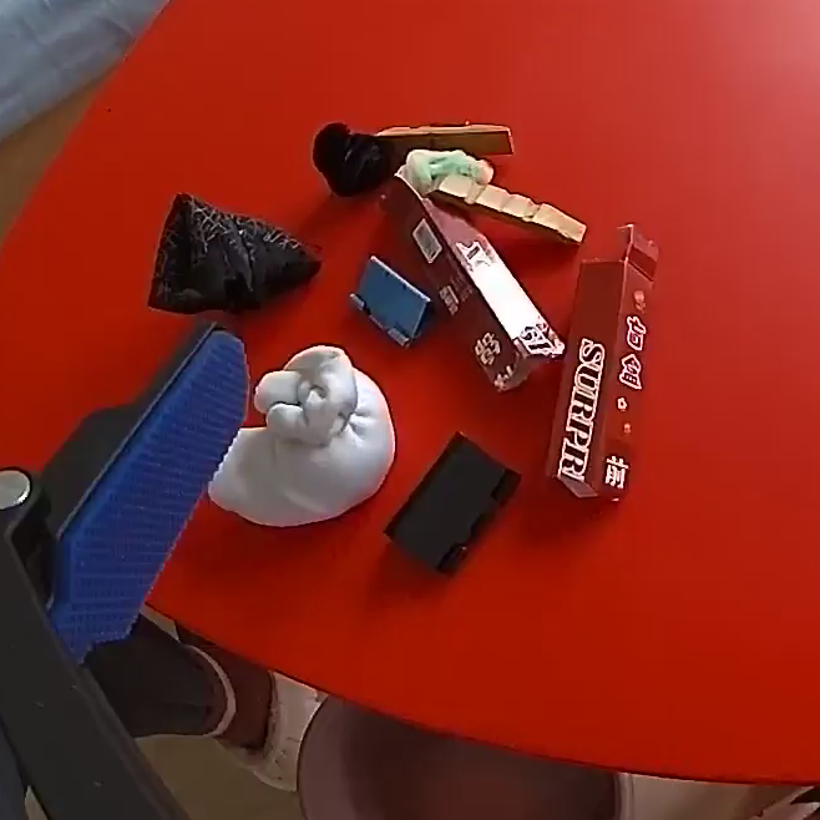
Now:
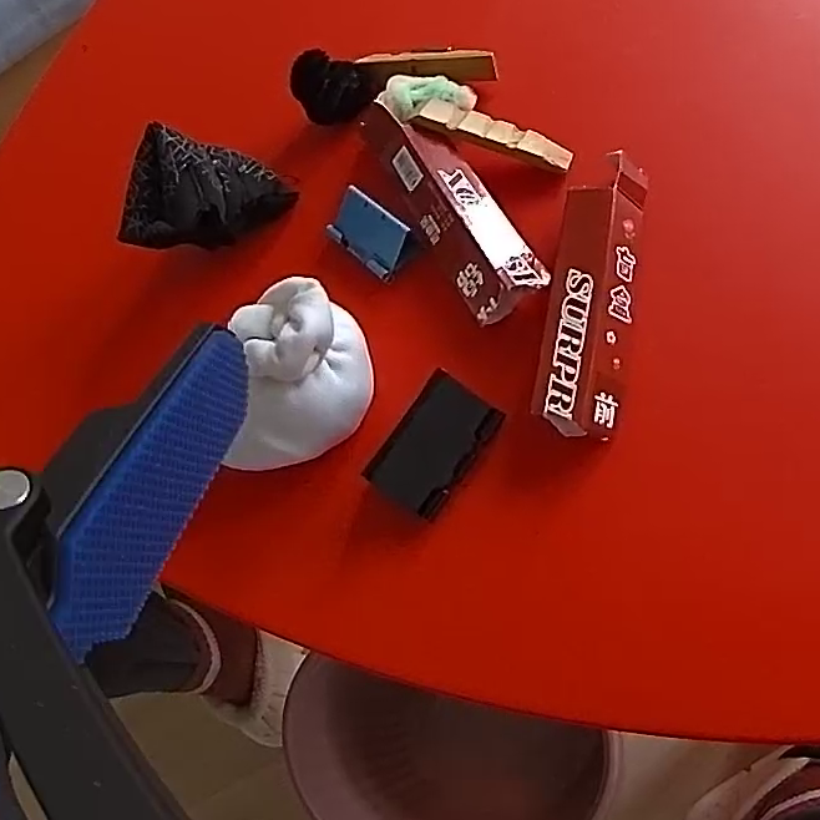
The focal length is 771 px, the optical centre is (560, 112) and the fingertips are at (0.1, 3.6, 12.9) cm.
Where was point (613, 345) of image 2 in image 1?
[624, 411]
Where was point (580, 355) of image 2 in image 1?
[592, 421]
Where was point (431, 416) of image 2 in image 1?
[450, 478]
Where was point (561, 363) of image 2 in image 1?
[574, 428]
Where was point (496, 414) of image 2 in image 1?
[512, 476]
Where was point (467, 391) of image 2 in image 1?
[485, 454]
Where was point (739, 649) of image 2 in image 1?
[746, 694]
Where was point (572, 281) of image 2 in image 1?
[585, 350]
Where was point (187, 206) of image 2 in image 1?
[215, 274]
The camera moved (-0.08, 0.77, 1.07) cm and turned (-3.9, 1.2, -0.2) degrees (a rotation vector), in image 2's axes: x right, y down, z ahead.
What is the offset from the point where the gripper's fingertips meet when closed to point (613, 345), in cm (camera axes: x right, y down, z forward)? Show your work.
Same point in image 1: (624, 411)
Lens distortion: too large to triangulate
Depth ≈ 21.8 cm
Right of the camera ≈ 1.5 cm
Down from the camera ≈ 6.8 cm
From the fingertips = (right, down, depth) − fingertips = (1.5, 6.8, 21.8) − (0.1, 3.6, 12.9) = (1.4, 3.2, 8.9) cm
If I closed now, would that point be between the fingertips? no
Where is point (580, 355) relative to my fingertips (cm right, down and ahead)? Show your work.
Same point in image 1: (592, 421)
Lens distortion: too large to triangulate
Depth ≈ 21.0 cm
Right of the camera ≈ 0.5 cm
Down from the camera ≈ 6.9 cm
From the fingertips = (right, down, depth) − fingertips = (0.5, 6.9, 21.0) − (0.1, 3.6, 12.9) = (0.4, 3.3, 8.1) cm
If I closed now, would that point be between the fingertips? no
